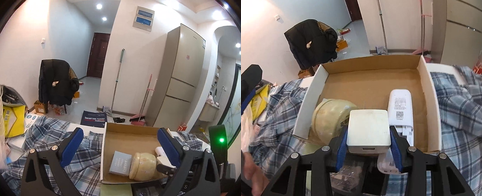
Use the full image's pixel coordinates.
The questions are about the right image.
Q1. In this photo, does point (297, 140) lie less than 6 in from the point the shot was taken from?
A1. Nope

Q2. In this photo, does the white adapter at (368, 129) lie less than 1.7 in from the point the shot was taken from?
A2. Nope

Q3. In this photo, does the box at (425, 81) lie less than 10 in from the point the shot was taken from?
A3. Yep

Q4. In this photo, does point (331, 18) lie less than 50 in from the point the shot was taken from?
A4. Nope

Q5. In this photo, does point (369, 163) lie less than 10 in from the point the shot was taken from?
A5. Yep

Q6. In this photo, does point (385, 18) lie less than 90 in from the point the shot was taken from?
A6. Yep

